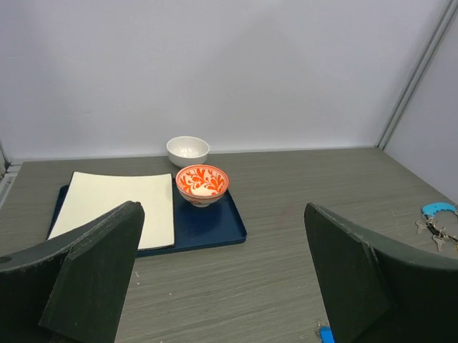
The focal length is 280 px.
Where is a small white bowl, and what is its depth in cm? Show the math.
Location: (187, 150)
Endpoints: (168, 154), (209, 146)
Size in pixels = √((209 − 168)² + (154 − 146)²) = 42 px
Actual size ≈ 11.0 cm
Distance from the camera = focal length × actual size ÷ size in pixels = 280 × 11.0 ÷ 42 = 73.3 cm
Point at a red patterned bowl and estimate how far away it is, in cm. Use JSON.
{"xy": [202, 184], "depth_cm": 64.7}
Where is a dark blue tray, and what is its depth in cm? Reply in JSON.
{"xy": [215, 225], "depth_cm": 57.2}
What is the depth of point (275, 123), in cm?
85.3
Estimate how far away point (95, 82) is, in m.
0.636
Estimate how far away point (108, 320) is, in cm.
10.5
